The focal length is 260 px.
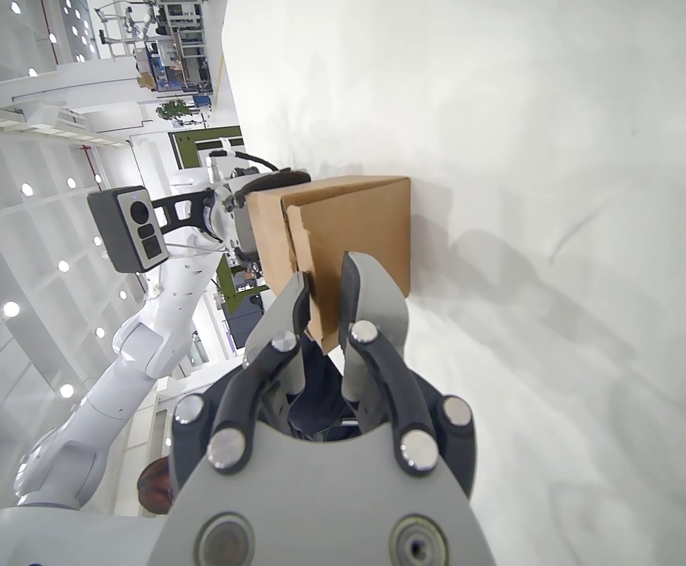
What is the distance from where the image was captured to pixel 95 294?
17.710 ft

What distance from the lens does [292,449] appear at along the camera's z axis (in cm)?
5.6

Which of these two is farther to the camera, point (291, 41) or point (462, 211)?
point (291, 41)

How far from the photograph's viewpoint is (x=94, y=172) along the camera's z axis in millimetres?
6085

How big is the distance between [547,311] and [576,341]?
1.4cm

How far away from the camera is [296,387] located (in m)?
0.09

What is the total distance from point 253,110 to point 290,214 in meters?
0.40

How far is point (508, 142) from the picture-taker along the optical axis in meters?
0.10

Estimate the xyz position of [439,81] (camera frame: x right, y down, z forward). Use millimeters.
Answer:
(49, -88, 115)

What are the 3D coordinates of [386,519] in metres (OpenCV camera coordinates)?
(0.010, 0.048, 0.045)

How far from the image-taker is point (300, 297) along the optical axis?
0.362ft

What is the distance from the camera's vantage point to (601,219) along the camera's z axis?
0.08 metres

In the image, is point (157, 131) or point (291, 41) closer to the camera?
point (291, 41)

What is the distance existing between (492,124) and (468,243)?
54 mm

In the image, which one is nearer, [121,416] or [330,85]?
[330,85]

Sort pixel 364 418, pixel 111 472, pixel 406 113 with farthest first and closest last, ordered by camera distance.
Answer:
pixel 111 472 → pixel 406 113 → pixel 364 418

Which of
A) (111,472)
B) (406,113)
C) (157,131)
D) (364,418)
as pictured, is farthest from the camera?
(157,131)

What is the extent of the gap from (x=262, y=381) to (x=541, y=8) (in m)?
0.15

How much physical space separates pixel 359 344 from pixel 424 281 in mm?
102

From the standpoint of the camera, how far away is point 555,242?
9.1cm

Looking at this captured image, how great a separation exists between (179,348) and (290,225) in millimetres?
424

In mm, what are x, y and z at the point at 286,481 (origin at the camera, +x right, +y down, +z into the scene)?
(-10, 44, 50)

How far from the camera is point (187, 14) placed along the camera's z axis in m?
3.63
